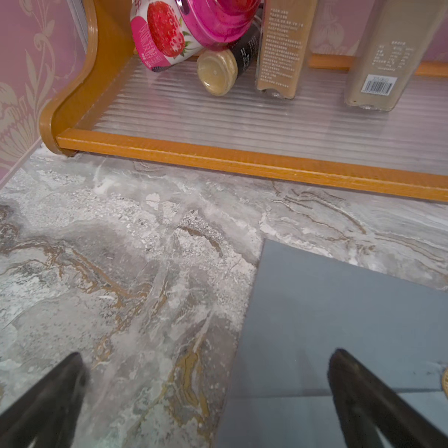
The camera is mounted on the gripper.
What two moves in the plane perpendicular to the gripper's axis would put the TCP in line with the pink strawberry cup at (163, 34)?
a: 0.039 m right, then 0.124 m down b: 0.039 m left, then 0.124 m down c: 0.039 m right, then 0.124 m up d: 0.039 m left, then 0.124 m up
d
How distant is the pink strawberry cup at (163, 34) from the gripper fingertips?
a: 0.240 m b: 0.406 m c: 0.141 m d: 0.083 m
a
